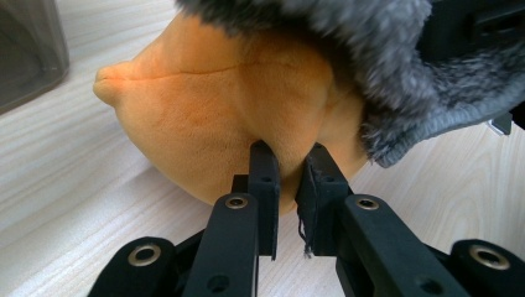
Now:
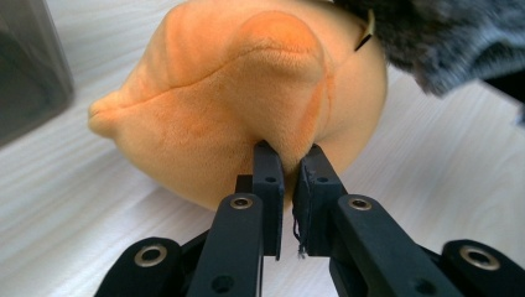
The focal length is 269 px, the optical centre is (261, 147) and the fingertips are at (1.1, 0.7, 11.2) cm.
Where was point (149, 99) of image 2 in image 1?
[158, 77]
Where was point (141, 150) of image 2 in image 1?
[139, 124]
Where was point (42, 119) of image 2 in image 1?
[36, 92]
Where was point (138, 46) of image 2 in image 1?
[135, 24]
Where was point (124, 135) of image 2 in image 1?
[126, 106]
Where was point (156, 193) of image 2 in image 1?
[148, 172]
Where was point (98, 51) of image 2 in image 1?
[94, 26]
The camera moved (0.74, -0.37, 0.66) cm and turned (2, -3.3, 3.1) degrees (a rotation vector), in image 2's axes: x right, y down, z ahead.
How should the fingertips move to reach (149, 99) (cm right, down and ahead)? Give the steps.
Match in image 1: (158, 77)
Lens distortion: small
Without the rotation = (158, 77) rotated by (-2, 3.3, -3.1) degrees = (173, 93)
Disparity in x = 173 - 149 = 24 px
Pixels from centre = 173 - 261 = -88 px
Depth = (focal length * move right - pixels from centre * move ahead) / disparity = (269 * 0.74 - (-88) * 0.66) / 24 = (199.06 - (-58.08)) / 24 = 257.14 / 24 = 10.7 cm
Right of the camera = (x - centre x) * depth / focal length = (149 - 261) * 10.7 / 269 = -4.5 cm
Down from the camera = (y - centre y) * depth / focal length = (99 - 147) * 10.7 / 269 = -1.9 cm
Offset = (right, down, depth) - fingertips = (-4.5, -1.9, 10.7) - (1.1, 0.7, 11.2) = (-5.6, -2.6, -0.5) cm
If I closed now, would that point be between the fingertips? no
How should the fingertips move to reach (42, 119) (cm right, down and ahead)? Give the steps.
Match in image 1: (36, 92)
Lens distortion: small
Without the rotation = (36, 92) rotated by (-2, 3.3, -3.1) degrees = (60, 115)
Disparity in x = 60 - 42 = 18 px
Pixels from centre = 60 - 261 = -201 px
Depth = (focal length * move right - pixels from centre * move ahead) / disparity = (269 * 0.74 - (-201) * 0.66) / 18 = (199.06 - (-132.66)) / 18 = 331.72 / 18 = 18.4 cm
Right of the camera = (x - centre x) * depth / focal length = (42 - 261) * 18.4 / 269 = -15.0 cm
Down from the camera = (y - centre y) * depth / focal length = (119 - 147) * 18.4 / 269 = -1.9 cm
Offset = (right, down, depth) - fingertips = (-15.0, -1.9, 18.4) - (1.1, 0.7, 11.2) = (-16.1, -2.6, 7.2) cm
If I closed now, would that point be between the fingertips? no
